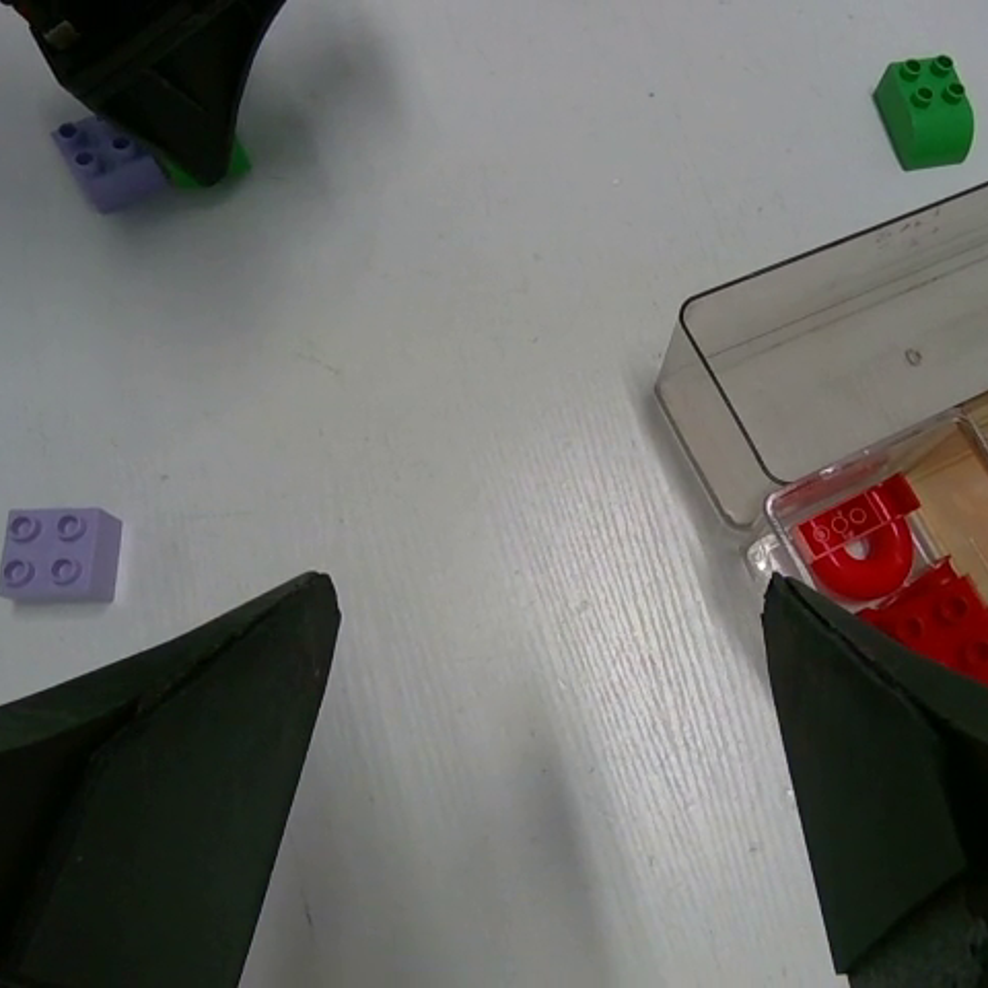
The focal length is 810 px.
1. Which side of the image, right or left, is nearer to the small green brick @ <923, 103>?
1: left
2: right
2: right
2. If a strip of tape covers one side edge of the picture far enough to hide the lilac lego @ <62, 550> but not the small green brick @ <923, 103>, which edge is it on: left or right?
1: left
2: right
1: left
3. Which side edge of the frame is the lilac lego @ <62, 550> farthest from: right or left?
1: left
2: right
2: right
